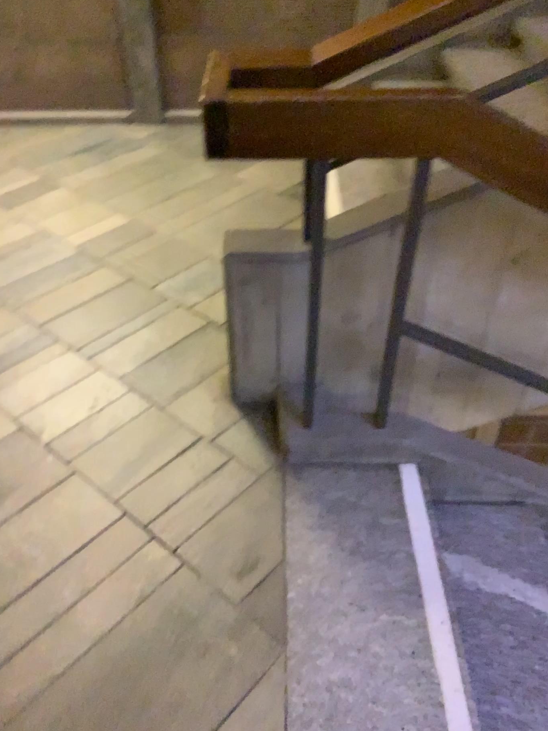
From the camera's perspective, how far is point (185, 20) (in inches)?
131

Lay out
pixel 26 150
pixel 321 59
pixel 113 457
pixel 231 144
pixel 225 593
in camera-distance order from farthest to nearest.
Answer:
1. pixel 26 150
2. pixel 113 457
3. pixel 225 593
4. pixel 321 59
5. pixel 231 144

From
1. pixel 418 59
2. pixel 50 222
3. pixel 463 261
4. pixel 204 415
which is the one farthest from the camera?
pixel 418 59

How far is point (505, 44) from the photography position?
3066 millimetres

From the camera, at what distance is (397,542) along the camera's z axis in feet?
5.03

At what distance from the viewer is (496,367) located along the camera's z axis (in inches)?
70.9

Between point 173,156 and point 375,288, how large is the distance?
2.09 metres

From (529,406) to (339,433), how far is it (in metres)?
0.61

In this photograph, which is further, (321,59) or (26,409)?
(26,409)

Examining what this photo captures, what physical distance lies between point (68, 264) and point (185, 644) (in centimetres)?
166

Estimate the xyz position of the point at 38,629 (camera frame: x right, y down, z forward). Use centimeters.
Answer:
(-50, 56, 136)

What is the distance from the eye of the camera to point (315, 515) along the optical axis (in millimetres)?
1597

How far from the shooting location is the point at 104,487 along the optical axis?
166 centimetres

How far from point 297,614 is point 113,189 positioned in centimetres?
231

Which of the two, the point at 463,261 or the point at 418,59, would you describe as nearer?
the point at 463,261

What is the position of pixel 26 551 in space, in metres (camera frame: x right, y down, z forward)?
(-0.58, 0.43, 1.51)

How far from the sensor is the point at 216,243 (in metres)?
2.62

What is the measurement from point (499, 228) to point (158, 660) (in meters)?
1.22

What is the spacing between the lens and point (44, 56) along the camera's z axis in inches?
136

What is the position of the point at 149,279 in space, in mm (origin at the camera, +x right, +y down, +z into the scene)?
(-470, -324, 2434)

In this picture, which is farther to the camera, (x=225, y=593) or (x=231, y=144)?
(x=225, y=593)

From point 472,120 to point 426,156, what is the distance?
0.11 meters

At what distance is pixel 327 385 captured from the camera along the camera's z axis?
184cm
